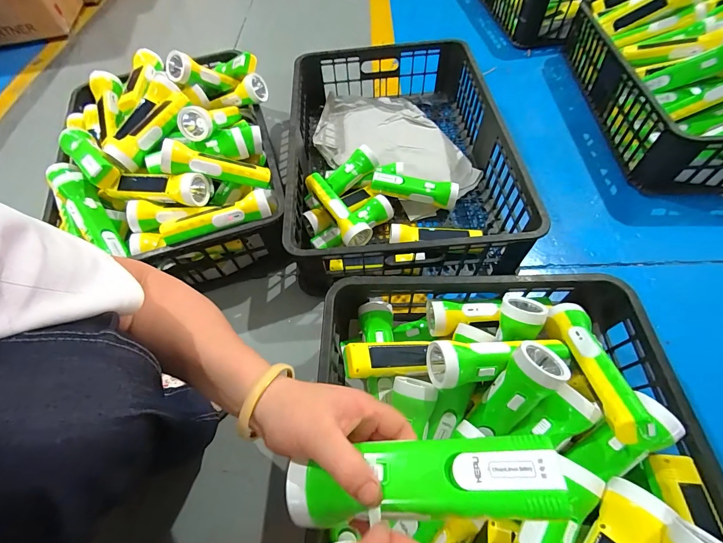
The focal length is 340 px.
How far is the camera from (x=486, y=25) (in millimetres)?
1066

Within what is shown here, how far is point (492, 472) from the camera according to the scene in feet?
0.66

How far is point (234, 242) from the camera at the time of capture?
22.07 inches

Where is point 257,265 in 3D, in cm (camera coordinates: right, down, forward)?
(-20.0, -1.3, 63.6)

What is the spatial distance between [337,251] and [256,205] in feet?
0.49

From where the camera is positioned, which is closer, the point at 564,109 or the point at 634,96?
the point at 634,96

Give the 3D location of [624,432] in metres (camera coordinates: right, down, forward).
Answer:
(0.253, 0.155, 0.333)

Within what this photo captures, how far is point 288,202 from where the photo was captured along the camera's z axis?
543 millimetres

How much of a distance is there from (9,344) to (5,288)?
0.03 m

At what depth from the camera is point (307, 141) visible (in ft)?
2.62

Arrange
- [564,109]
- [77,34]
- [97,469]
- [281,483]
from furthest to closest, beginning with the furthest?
1. [77,34]
2. [564,109]
3. [281,483]
4. [97,469]

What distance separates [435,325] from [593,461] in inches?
8.72

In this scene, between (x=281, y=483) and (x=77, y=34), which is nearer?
(x=281, y=483)

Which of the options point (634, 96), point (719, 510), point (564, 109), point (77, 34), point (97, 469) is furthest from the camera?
point (77, 34)

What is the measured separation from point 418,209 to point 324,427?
54.7 cm

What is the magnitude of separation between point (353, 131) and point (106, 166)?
50.1 cm

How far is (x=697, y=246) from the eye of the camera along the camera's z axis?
632 millimetres

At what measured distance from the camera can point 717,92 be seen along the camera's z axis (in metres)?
0.61

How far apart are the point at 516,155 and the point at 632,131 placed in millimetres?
341

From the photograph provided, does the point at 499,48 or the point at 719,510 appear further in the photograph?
the point at 499,48

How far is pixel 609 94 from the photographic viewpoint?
0.78 m

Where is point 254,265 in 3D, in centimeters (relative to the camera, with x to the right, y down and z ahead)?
(-20.6, -1.2, 63.7)

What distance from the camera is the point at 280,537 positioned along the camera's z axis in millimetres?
439
